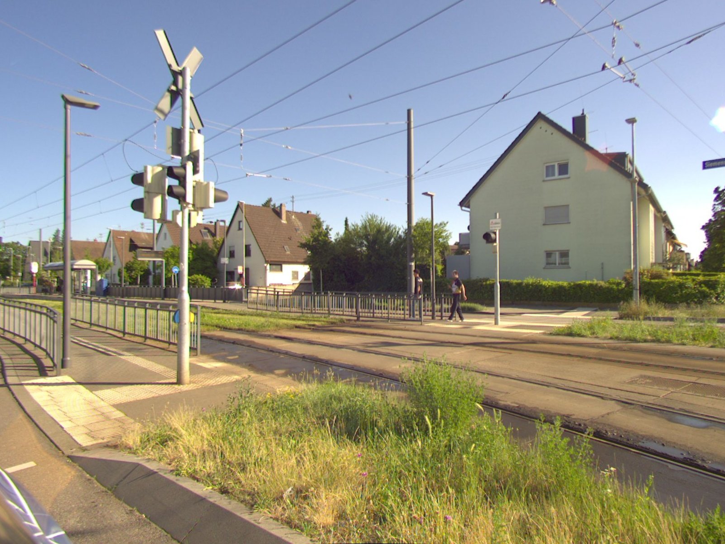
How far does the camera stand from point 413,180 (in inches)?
1001

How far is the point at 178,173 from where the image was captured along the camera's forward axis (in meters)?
6.26

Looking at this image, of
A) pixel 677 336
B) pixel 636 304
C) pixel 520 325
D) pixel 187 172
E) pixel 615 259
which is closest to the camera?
pixel 187 172

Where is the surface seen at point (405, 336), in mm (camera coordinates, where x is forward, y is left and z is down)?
(11946, -1144, 1655)

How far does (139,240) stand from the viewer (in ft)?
256

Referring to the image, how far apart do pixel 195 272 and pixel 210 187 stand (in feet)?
150

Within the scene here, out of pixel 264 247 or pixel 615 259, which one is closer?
pixel 615 259

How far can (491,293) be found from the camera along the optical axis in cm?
2534

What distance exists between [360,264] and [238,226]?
22.1m

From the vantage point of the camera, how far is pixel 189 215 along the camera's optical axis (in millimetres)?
6593

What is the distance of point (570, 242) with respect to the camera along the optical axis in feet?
90.8

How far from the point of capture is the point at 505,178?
30315 mm

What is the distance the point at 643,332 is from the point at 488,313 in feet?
36.1

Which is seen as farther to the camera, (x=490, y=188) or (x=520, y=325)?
(x=490, y=188)

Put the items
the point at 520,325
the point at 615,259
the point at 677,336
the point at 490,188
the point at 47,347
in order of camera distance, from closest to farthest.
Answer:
the point at 47,347 < the point at 677,336 < the point at 520,325 < the point at 615,259 < the point at 490,188

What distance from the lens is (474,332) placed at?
12628mm

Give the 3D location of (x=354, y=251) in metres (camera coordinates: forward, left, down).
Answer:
(33.59, 0.60, -1.45)

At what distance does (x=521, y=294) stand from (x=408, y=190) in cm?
835

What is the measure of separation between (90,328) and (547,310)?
19.1 metres

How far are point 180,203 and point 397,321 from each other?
9917 mm

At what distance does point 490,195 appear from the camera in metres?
30.9

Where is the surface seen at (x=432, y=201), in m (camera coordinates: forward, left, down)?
(16.58, -2.59, -2.53)
